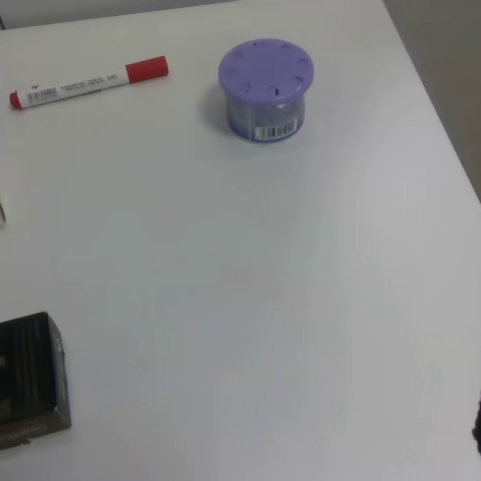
(1) The lavender container at column 265, row 72 is the target. How far do I shift sideways and vertically to align? Answer in cm. A rough figure will do.
Solution: About 4 centimetres to the right and 1 centimetre up.
(2) Range to the lavender container at column 265, row 72? Answer in cm. A rough figure will do.
Solution: 48 centimetres from the camera.
